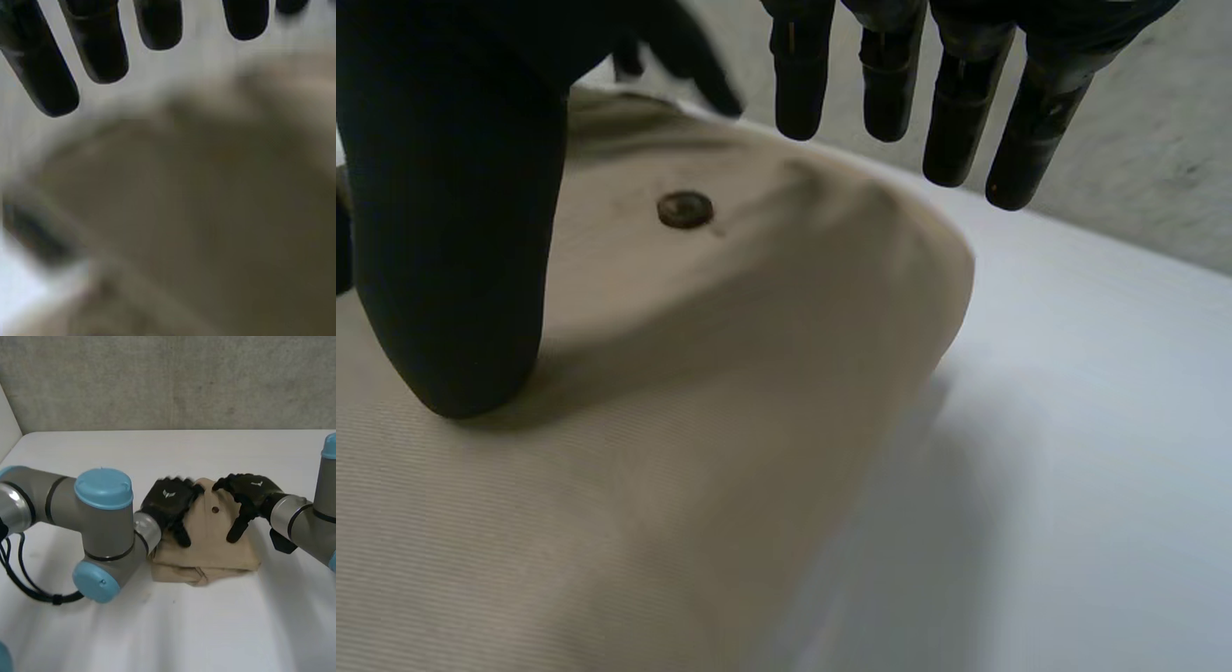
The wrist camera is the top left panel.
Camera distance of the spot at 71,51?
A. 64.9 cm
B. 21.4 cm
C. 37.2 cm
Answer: A.
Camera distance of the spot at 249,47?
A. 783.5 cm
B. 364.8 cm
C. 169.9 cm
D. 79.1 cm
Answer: D.
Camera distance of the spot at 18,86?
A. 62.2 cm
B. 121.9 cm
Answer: A.
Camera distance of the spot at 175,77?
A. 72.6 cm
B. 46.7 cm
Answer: A.
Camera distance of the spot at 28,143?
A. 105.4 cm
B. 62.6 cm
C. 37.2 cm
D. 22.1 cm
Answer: B.
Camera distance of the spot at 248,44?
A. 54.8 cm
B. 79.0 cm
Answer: B.
